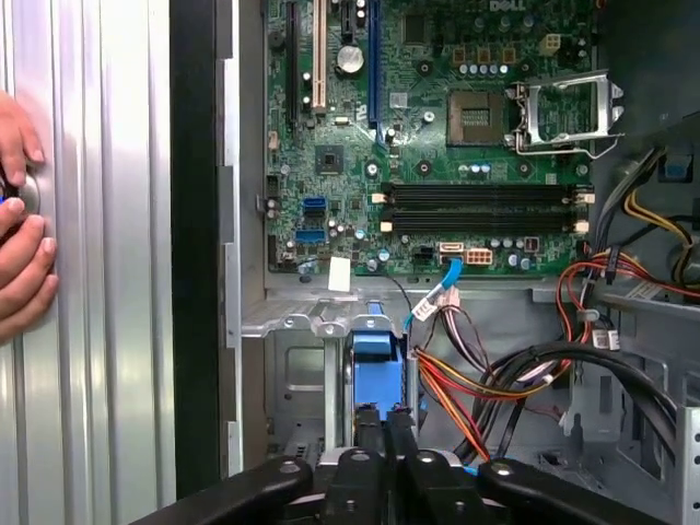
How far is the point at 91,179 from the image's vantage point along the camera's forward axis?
351 mm

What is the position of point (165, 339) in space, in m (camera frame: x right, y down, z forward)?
(-0.152, 0.059, 0.355)

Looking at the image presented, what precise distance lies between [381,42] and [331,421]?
0.887 ft

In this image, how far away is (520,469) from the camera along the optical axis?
10.9cm

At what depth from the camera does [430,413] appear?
0.344 metres

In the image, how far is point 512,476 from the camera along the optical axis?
4.19 inches

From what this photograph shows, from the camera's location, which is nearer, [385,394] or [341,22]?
[385,394]

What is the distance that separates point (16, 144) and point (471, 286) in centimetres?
36.5

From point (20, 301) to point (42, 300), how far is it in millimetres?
15

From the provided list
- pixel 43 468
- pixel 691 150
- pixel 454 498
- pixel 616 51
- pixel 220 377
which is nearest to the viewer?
pixel 454 498

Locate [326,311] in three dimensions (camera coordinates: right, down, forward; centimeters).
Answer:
(-1.2, 2.2, 22.3)

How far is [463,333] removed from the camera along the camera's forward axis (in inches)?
13.26

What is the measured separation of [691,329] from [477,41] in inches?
9.42

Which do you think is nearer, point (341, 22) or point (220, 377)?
point (220, 377)

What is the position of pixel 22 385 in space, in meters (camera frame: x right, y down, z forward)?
(-0.275, 0.099, 0.359)

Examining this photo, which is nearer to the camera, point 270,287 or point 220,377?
point 220,377

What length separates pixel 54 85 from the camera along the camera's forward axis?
348mm

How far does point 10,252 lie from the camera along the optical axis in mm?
324

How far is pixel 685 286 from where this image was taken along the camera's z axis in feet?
1.023

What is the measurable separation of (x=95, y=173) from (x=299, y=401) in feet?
0.819

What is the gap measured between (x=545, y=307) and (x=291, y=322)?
0.760 ft

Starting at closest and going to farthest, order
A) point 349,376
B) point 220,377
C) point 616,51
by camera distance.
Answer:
point 220,377 < point 349,376 < point 616,51

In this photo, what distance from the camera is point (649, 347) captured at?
256 mm
